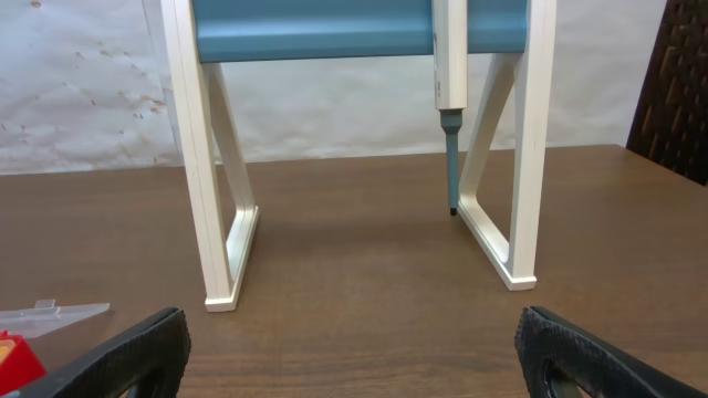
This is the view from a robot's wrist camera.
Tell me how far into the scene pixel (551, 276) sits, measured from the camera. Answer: around 36.9 cm
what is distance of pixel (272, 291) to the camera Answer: around 35.9 cm
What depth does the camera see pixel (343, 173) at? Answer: around 58.5 cm
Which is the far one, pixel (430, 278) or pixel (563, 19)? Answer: pixel (563, 19)
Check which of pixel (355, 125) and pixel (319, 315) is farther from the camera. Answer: pixel (355, 125)
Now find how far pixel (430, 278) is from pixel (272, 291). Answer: around 16.0 cm
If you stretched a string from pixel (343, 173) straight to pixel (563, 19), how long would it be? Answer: around 43.1 cm
